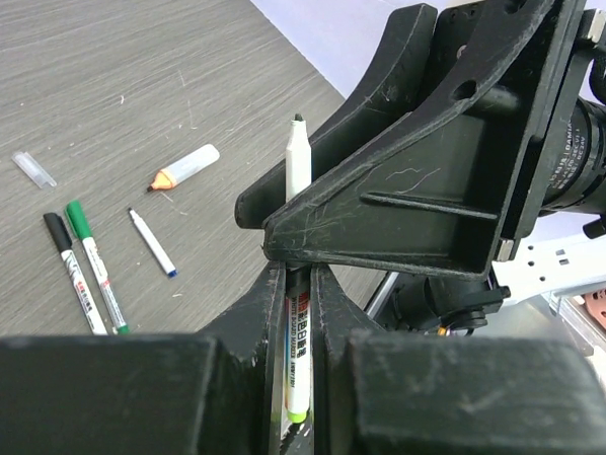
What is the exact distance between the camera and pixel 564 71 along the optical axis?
0.14 meters

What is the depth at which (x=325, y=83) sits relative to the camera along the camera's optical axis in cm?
68.1

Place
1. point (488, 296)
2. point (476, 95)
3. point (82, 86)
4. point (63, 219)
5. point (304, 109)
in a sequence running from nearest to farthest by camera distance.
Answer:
1. point (476, 95)
2. point (63, 219)
3. point (488, 296)
4. point (82, 86)
5. point (304, 109)

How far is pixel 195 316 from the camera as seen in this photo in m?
0.41

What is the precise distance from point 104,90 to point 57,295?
0.820ft

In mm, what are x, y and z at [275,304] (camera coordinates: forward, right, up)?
(106, -7, -20)

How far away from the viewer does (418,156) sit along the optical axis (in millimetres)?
134

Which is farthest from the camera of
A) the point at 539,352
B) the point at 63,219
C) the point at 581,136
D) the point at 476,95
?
the point at 63,219

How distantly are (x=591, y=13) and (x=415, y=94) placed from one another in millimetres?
63

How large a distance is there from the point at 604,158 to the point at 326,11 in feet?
1.97

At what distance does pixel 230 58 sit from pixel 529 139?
54.6 centimetres

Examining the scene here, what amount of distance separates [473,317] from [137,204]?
1.247 feet

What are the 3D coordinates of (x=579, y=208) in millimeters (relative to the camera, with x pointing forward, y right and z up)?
(193, 135, 9)

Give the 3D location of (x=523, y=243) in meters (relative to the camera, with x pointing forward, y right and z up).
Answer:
(0.421, 0.234, -0.017)

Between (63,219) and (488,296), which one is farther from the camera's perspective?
(488,296)

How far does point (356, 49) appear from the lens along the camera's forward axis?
0.68 meters

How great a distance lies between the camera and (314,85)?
0.66 meters

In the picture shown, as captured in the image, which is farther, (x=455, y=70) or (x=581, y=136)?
(x=581, y=136)

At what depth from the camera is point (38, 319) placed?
0.34 metres

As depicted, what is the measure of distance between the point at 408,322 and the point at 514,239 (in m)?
0.38

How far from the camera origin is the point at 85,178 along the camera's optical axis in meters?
0.41

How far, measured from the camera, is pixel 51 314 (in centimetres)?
34.6
